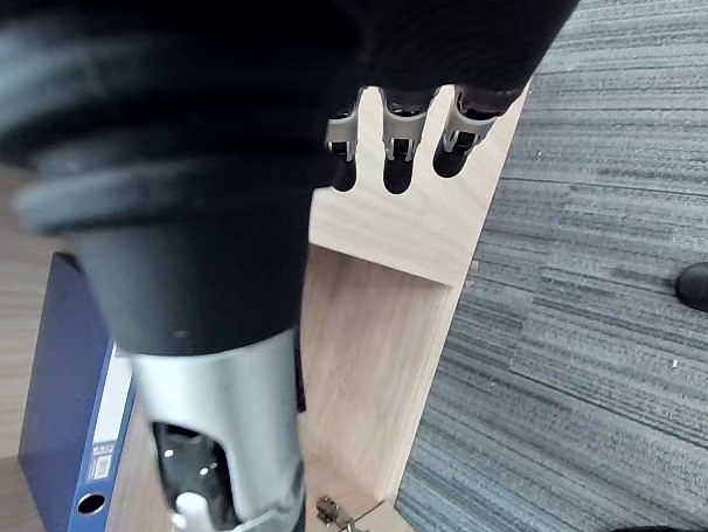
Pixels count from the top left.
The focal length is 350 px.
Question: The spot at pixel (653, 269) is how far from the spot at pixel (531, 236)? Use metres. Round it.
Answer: They're about 0.17 meters apart.

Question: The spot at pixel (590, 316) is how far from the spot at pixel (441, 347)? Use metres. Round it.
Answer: They're about 0.24 meters apart.

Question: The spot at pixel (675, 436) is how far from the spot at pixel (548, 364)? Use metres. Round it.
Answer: They're about 0.17 meters apart.

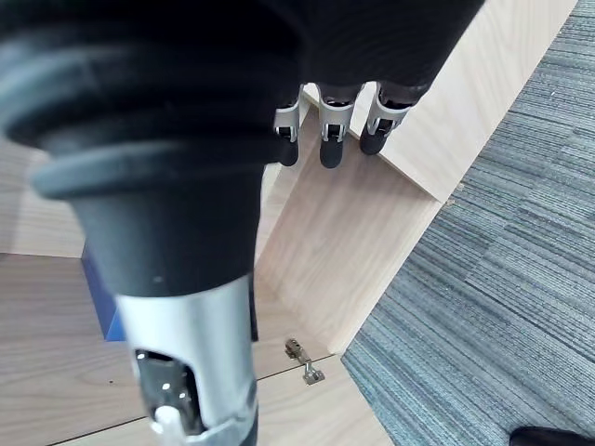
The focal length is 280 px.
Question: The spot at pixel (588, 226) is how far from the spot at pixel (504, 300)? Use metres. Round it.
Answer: They're about 0.18 meters apart.

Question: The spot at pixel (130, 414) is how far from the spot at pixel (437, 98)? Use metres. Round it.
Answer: They're about 0.56 meters apart.

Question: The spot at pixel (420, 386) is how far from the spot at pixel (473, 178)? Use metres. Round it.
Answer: They're about 0.44 meters apart.

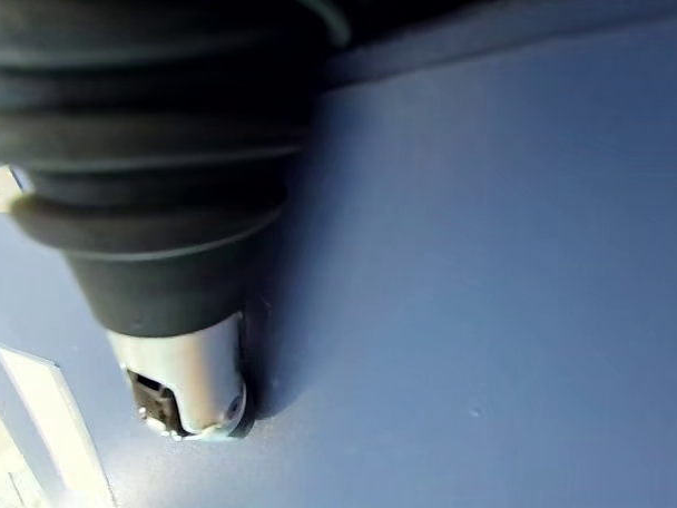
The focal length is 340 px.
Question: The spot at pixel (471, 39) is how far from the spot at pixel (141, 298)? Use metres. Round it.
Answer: They're about 0.12 meters apart.

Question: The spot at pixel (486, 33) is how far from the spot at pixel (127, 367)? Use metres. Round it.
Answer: They're about 0.16 meters apart.

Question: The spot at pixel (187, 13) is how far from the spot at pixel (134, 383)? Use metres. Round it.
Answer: They're about 0.12 meters apart.

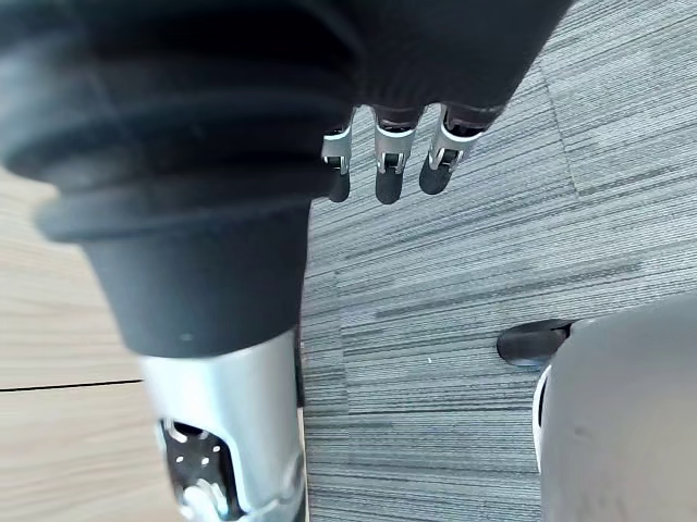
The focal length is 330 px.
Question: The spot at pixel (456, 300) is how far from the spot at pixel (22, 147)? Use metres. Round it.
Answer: They're about 0.65 meters apart.

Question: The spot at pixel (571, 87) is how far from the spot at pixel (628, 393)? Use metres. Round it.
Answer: They're about 0.65 meters apart.

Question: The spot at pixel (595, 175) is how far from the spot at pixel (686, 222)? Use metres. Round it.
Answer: They're about 0.14 meters apart.

